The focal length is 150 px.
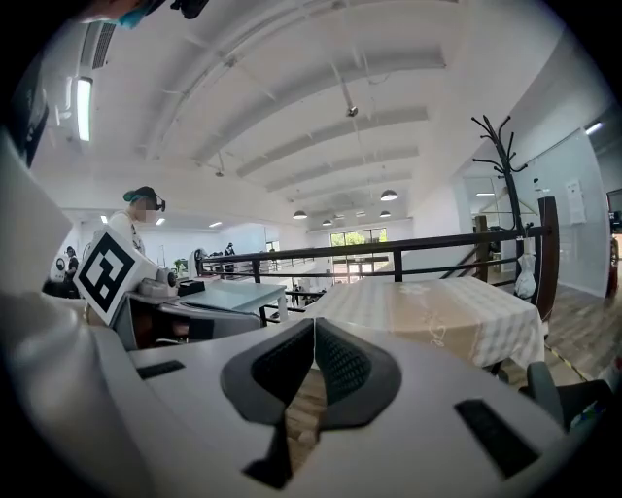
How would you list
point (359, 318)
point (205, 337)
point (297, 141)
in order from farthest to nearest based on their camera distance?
point (297, 141) > point (359, 318) > point (205, 337)

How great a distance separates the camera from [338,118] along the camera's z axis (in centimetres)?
257.6

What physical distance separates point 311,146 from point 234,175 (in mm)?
2706

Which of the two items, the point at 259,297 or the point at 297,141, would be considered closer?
the point at 259,297

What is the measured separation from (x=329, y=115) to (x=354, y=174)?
244.7 centimetres

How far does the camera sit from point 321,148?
3537 millimetres

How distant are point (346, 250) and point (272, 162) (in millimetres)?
4031

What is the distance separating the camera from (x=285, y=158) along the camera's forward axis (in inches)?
150.21

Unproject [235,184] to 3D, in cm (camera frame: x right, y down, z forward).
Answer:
(-265.3, -212.9, 449.5)

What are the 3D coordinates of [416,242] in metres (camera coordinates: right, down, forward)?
(0.722, -0.025, 0.901)

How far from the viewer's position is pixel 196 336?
0.093 m

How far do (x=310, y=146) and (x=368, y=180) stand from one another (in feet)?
9.012

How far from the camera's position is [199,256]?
166.3 centimetres

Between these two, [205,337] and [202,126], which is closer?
[205,337]

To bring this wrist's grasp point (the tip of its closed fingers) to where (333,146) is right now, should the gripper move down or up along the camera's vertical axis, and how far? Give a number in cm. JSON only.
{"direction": "up", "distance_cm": 272.7}

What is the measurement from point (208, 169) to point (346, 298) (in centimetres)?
490.0

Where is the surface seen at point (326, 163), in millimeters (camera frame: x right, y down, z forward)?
(415, -2600, 4273)

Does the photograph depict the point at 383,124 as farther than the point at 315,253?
Yes

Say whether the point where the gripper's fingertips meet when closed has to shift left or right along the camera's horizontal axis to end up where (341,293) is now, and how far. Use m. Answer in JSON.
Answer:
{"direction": "right", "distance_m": 0.181}

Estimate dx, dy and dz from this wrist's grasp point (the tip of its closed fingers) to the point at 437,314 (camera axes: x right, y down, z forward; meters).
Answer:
(0.478, 0.205, 0.319)

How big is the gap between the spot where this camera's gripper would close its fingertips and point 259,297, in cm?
92.2

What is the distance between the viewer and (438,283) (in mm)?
724

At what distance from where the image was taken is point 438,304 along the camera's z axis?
491 mm

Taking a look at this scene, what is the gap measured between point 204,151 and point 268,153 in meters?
1.684

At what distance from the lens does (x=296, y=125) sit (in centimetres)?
275.8

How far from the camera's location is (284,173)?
15.033 ft

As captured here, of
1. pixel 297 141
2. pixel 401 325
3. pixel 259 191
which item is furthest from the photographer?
pixel 259 191
